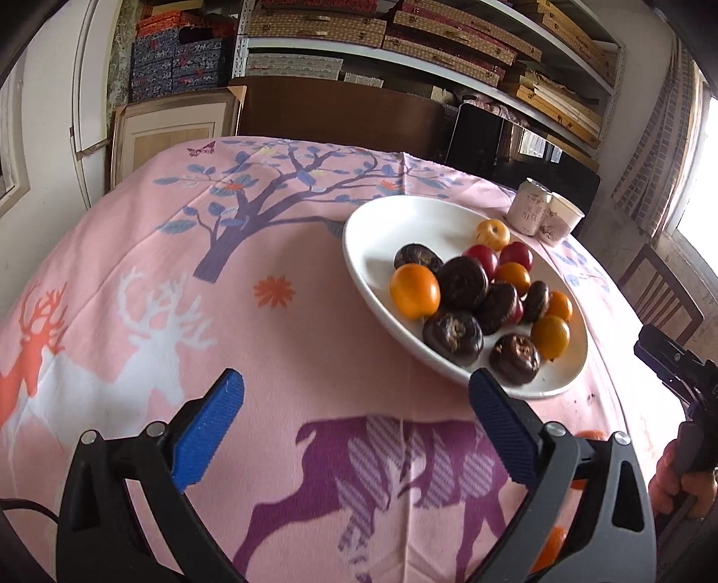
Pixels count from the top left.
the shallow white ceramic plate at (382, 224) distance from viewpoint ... 267 mm
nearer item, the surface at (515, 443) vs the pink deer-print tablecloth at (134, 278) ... the surface at (515, 443)
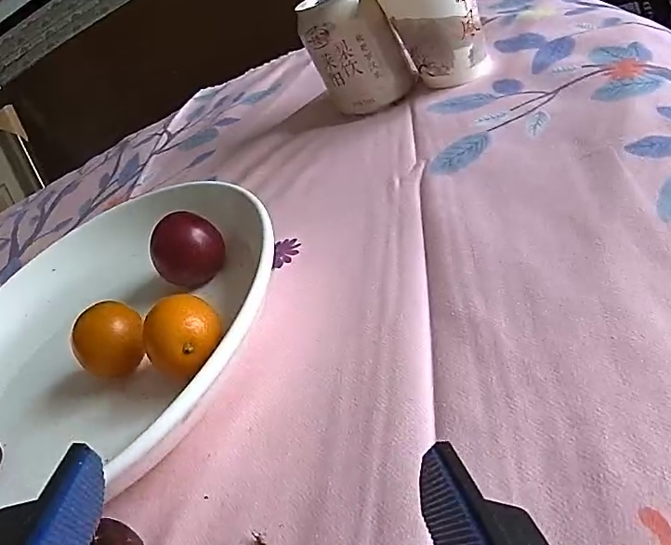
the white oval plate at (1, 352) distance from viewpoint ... 338 mm
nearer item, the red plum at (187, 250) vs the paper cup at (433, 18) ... the red plum
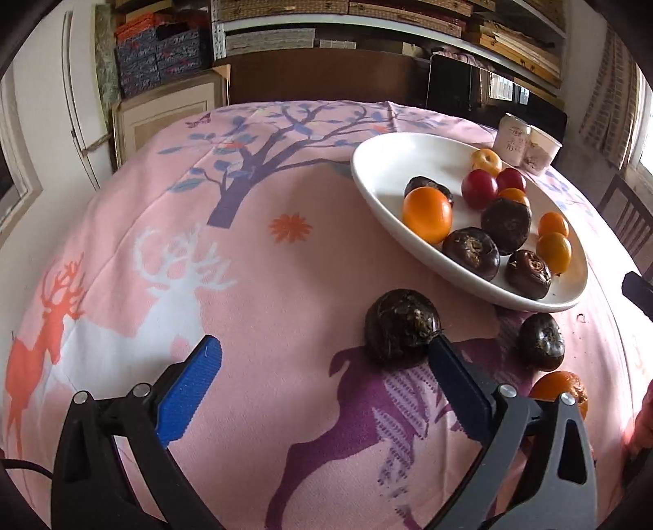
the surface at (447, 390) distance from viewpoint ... 87 mm
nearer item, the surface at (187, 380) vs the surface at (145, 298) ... the surface at (187, 380)
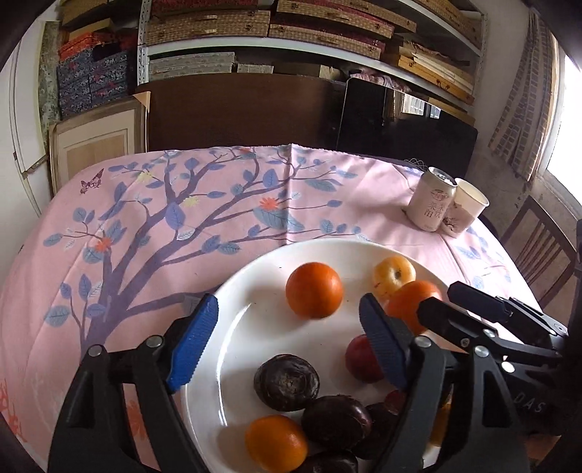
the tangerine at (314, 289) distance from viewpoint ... 153 mm
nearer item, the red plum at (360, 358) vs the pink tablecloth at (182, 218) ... the red plum
